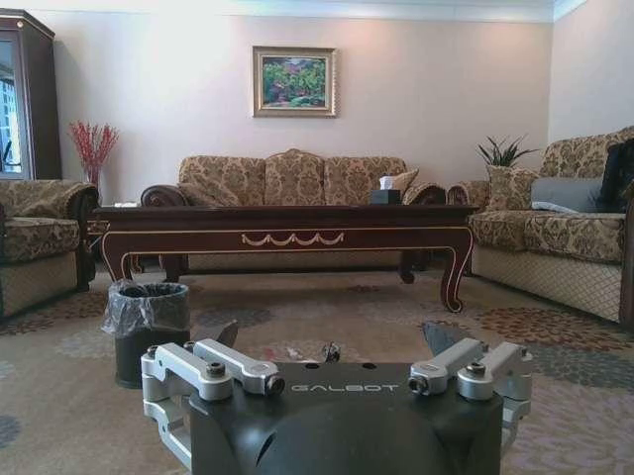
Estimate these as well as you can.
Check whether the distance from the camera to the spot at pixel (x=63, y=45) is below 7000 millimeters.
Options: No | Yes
Yes
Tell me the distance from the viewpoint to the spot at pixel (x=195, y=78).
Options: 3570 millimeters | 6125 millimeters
3570 millimeters
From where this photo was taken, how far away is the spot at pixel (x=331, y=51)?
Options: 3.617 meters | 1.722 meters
3.617 meters
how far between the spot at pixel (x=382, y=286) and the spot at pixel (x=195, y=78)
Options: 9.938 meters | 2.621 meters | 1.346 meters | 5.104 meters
2.621 meters
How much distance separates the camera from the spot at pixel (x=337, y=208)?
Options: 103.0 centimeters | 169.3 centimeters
169.3 centimeters
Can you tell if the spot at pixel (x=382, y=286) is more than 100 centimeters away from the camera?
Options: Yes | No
Yes
